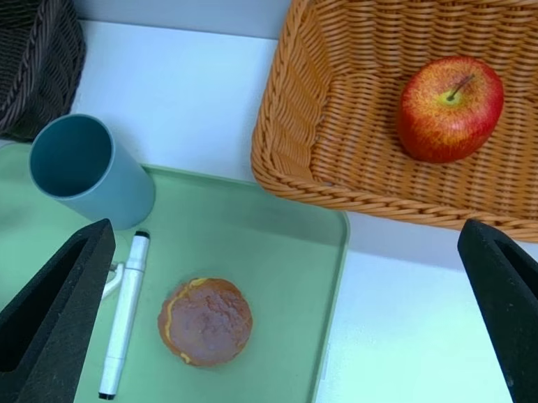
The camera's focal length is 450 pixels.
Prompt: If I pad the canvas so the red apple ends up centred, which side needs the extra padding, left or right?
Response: right

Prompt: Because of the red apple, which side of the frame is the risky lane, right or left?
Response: right

